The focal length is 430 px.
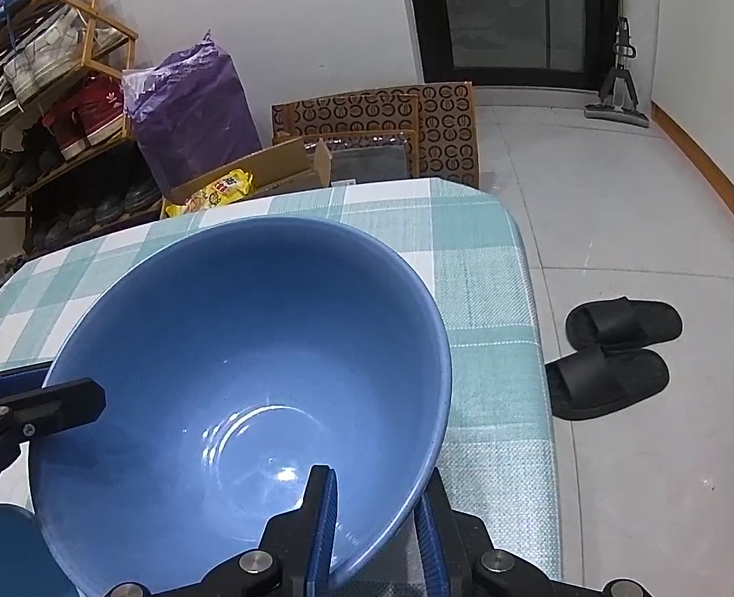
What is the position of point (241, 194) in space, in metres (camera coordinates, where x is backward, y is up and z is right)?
(-0.758, 0.199, -0.230)

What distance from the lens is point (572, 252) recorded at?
933 millimetres

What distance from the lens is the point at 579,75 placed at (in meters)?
1.426

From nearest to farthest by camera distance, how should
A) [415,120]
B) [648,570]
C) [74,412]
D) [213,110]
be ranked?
1. [74,412]
2. [648,570]
3. [213,110]
4. [415,120]

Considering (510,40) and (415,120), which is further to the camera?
(510,40)

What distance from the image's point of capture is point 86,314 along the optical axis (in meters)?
0.173

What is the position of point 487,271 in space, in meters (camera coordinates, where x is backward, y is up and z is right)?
(-0.292, 0.020, 0.083)

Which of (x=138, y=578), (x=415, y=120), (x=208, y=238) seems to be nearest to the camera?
(x=138, y=578)

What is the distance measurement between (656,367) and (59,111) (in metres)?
1.383

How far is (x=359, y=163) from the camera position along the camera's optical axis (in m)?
0.987

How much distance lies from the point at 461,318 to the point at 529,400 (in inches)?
2.79

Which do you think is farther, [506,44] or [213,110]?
[506,44]

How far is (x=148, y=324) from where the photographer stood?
0.196 meters

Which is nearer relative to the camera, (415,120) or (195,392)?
(195,392)

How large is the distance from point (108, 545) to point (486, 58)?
5.959 feet

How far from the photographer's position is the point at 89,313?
0.174 metres

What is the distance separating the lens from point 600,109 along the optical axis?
141.0 cm

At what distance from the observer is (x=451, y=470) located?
0.201m

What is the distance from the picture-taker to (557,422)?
657mm

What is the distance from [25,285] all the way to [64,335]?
0.689ft

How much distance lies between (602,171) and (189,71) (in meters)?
1.162

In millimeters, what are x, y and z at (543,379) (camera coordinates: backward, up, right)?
(-227, -44, 101)

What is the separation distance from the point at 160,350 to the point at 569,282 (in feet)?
2.844
